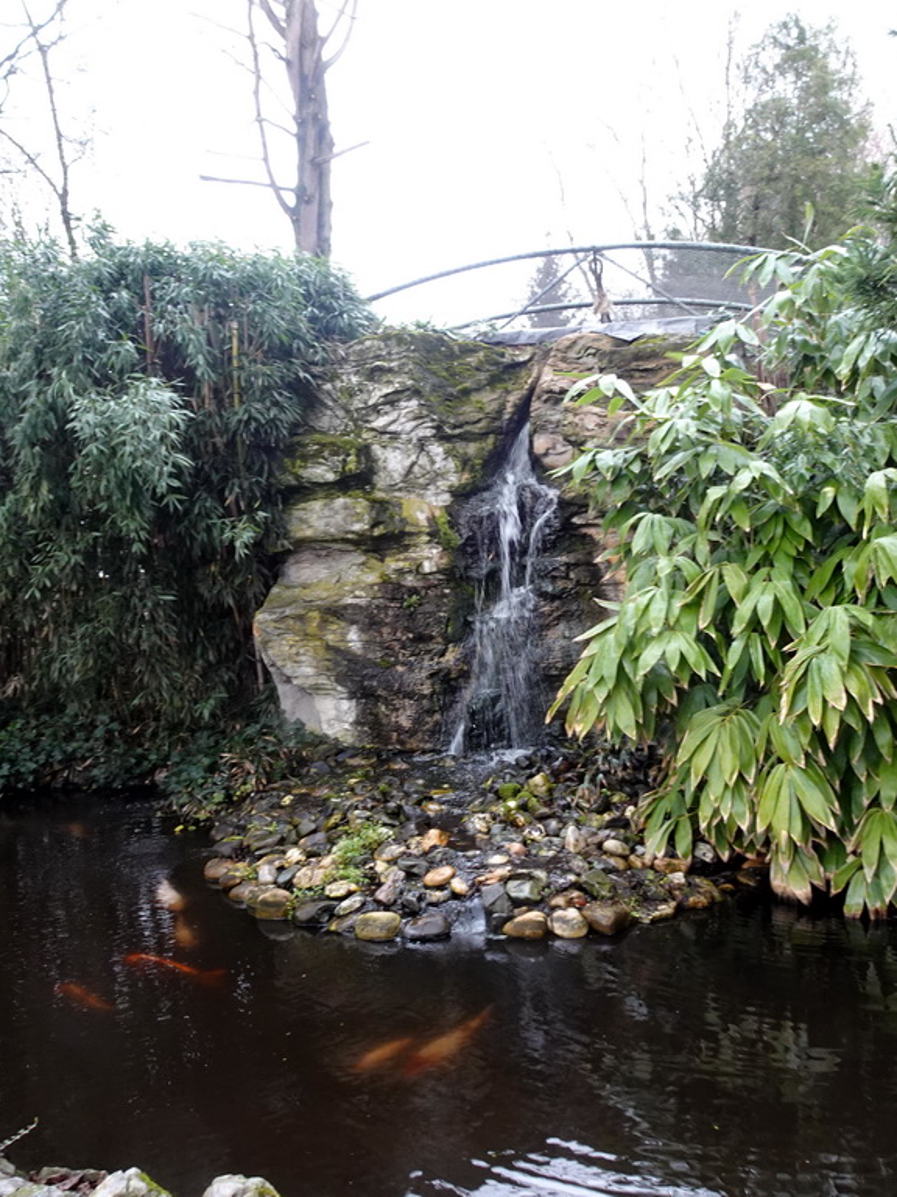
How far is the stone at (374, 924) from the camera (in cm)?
452.3
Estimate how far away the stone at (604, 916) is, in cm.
444.1
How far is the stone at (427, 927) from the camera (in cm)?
449.2
